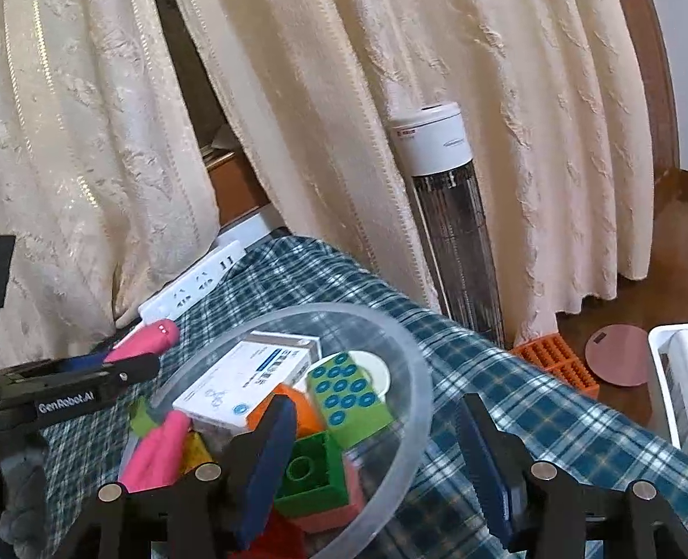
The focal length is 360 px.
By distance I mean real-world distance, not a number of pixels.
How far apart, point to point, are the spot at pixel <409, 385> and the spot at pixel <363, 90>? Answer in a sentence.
Going straight from the spot at pixel <409, 385> to the spot at pixel <363, 90> covers 0.404 meters.

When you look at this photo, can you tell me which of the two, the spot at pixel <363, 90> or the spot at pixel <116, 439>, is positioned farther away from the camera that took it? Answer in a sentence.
Between the spot at pixel <363, 90> and the spot at pixel <116, 439>, the one lying at greater depth is the spot at pixel <363, 90>.

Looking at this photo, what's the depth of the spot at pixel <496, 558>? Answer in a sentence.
Measured from the camera, the spot at pixel <496, 558> is 0.103 meters away.

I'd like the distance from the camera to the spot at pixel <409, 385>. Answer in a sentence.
From the viewpoint of this photo, the spot at pixel <409, 385> is 0.174 meters away.

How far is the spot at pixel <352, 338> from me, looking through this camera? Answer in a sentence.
Seen from the camera, the spot at pixel <352, 338> lies at a depth of 0.269 meters.

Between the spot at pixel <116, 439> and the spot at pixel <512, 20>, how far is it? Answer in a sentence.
Measured in 3D, the distance from the spot at pixel <512, 20> to the spot at pixel <116, 439> is 0.994 meters.

